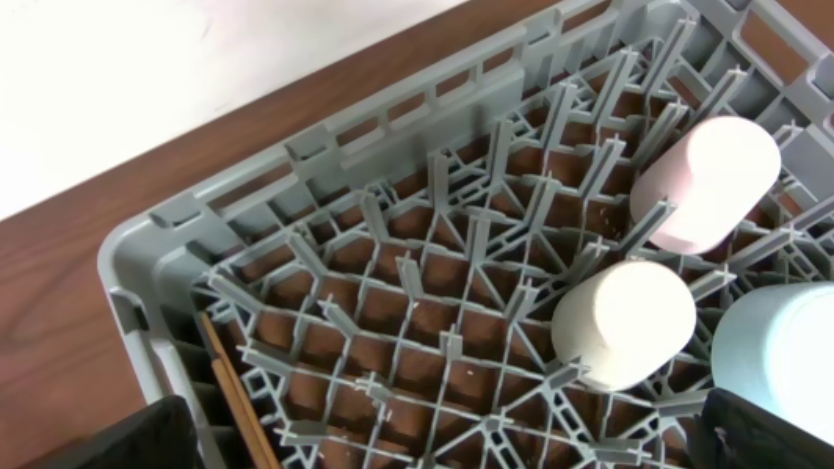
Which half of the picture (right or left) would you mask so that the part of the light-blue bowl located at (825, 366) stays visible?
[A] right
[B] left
[B]
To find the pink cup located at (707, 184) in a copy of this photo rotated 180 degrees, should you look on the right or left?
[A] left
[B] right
[A]
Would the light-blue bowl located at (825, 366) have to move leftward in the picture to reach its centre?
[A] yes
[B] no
[A]
